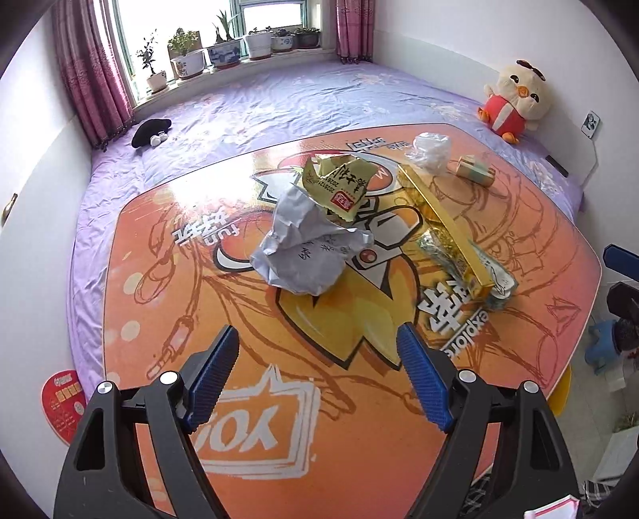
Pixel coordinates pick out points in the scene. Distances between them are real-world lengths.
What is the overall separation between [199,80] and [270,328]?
167.5cm

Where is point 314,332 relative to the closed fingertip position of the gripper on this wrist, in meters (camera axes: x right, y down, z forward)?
(-0.002, 0.008, 0.016)

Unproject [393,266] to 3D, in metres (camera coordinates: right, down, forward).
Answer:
(0.055, 0.003, 0.176)

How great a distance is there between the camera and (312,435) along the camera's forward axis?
0.109 metres

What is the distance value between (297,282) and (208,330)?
69 mm

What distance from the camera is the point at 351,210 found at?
0.577ft

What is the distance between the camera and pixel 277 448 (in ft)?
0.342

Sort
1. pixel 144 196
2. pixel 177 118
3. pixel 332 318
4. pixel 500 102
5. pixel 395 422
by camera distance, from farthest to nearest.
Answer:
pixel 177 118 → pixel 500 102 → pixel 144 196 → pixel 332 318 → pixel 395 422

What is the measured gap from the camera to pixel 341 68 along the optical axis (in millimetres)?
1356

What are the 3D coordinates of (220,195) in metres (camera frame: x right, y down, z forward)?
(-0.100, -0.068, 0.229)

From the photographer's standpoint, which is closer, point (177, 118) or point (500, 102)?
point (500, 102)

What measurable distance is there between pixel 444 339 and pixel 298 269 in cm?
10.5

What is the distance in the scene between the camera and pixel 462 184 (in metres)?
0.243

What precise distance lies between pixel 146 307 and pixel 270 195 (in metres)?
0.151

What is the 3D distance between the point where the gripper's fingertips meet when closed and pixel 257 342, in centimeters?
4.2

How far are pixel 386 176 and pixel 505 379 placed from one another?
0.222m

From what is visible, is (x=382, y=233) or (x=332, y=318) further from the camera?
(x=382, y=233)

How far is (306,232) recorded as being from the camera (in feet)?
0.457

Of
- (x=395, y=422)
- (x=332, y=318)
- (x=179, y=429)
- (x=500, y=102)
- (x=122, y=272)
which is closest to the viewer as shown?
(x=179, y=429)

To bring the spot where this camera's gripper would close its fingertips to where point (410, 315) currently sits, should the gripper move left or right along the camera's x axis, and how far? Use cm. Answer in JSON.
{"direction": "right", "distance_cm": 6.2}

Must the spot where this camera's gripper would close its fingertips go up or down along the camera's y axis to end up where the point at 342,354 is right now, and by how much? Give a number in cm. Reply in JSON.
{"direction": "down", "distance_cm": 2.0}

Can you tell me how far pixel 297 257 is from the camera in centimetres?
14.4

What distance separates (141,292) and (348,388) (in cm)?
17.2

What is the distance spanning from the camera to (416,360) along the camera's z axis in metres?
0.089

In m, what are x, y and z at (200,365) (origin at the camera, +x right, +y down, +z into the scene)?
(-0.045, 0.039, 0.079)

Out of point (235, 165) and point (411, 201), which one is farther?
point (235, 165)

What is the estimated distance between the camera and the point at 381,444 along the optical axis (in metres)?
0.105
